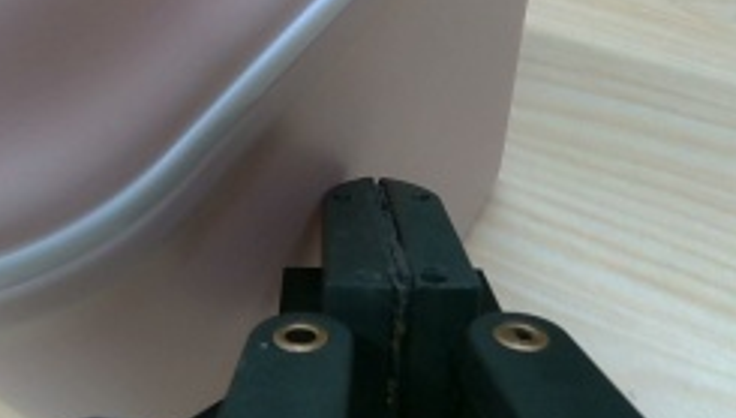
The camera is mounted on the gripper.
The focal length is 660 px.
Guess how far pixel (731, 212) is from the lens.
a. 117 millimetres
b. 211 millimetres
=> b
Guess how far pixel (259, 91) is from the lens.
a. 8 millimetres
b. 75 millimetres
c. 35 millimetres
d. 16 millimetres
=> b
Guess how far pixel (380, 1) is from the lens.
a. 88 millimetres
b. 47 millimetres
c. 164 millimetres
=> a
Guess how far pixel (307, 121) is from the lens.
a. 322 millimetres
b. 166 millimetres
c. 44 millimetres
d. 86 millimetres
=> d
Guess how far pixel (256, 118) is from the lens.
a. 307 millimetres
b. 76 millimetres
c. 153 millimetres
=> b
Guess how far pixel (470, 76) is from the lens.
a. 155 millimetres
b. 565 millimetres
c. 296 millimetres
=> a
